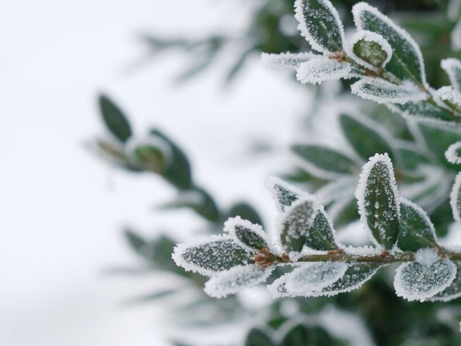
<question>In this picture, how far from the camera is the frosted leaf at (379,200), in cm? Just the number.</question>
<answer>19.9</answer>
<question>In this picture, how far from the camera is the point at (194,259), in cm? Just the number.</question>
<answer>19.1</answer>
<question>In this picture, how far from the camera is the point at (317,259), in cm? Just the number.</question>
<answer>19.4</answer>
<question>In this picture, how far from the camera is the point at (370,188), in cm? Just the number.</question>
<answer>20.0</answer>
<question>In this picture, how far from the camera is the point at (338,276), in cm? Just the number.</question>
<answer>19.2</answer>
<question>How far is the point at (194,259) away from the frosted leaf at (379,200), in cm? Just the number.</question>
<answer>3.9</answer>
